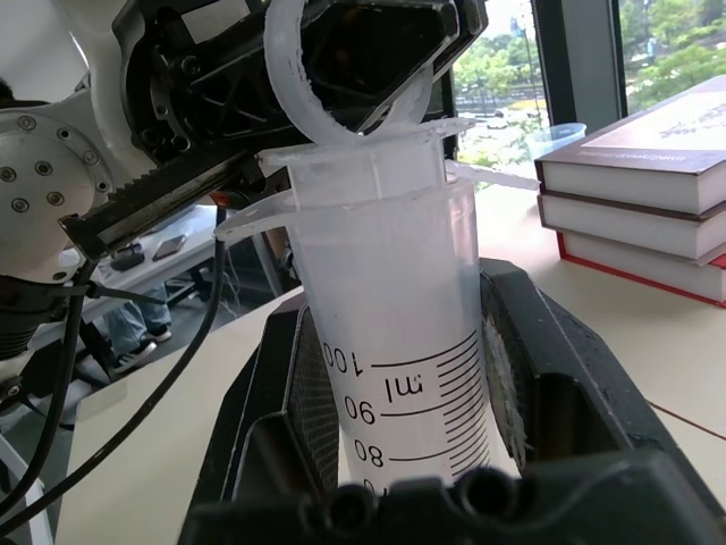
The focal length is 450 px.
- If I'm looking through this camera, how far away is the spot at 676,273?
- 14.9in
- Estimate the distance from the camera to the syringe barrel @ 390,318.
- 2.9in
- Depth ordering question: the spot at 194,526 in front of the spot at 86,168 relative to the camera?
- yes
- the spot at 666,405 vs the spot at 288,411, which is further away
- the spot at 666,405
